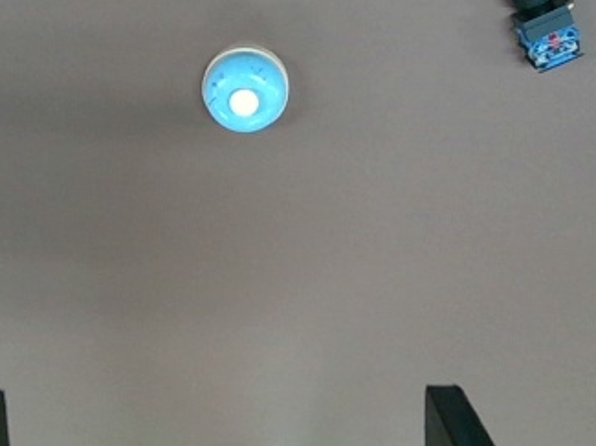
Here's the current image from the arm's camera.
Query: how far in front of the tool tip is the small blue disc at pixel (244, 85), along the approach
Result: 13.3 inches
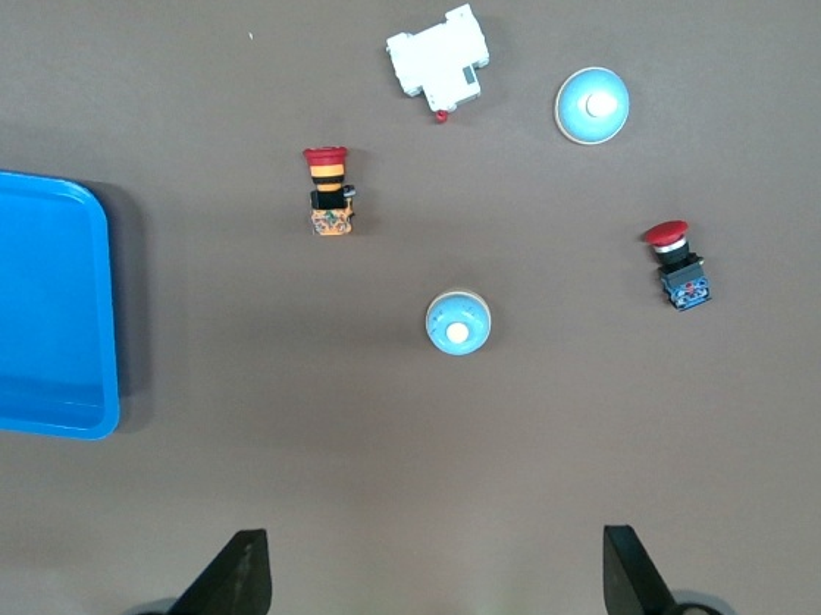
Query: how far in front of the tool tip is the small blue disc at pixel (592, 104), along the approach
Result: 12.7 inches
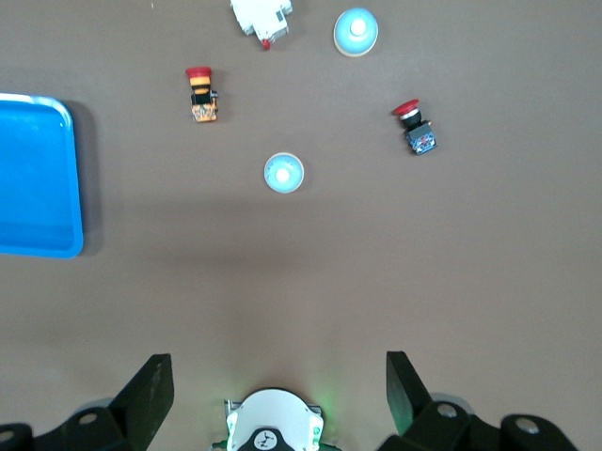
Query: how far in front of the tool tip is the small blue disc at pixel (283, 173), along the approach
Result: 15.7 inches
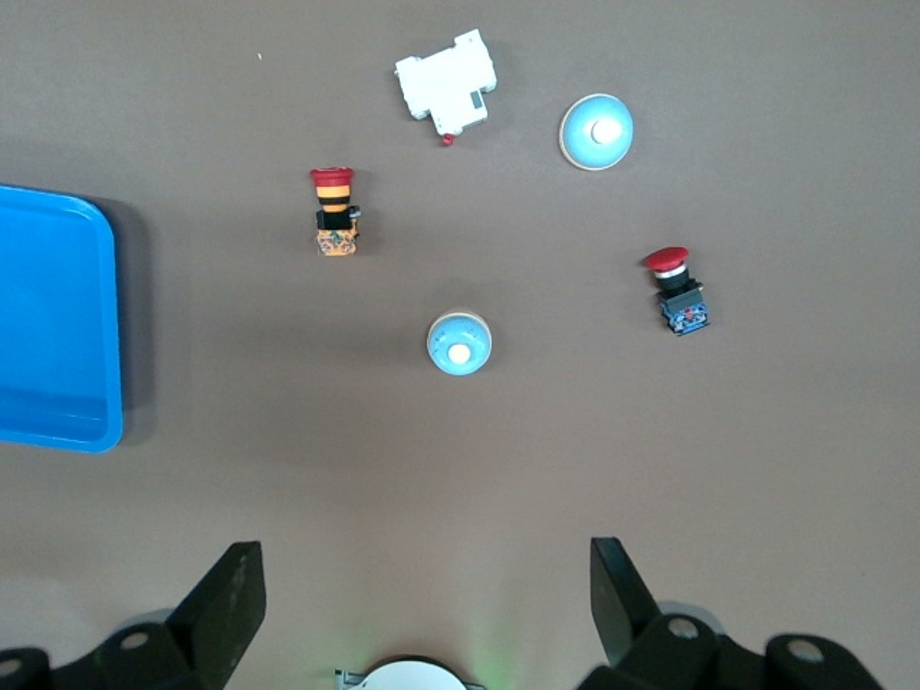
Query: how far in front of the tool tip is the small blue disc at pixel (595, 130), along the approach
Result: 12.5 inches
